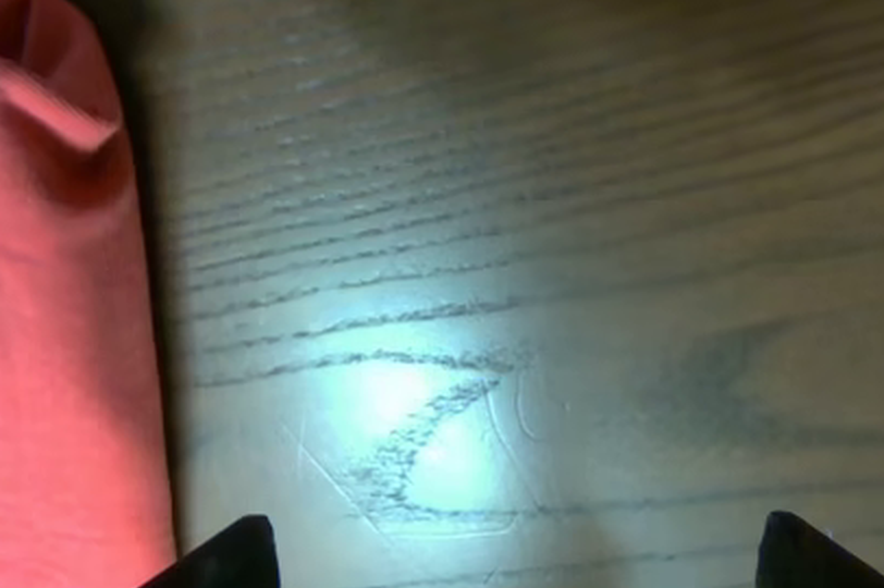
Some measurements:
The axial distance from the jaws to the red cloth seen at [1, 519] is 7.9 cm.
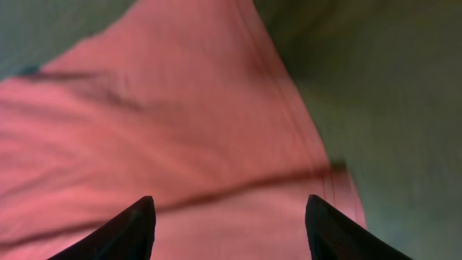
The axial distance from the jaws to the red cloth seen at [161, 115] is 13.3 cm.
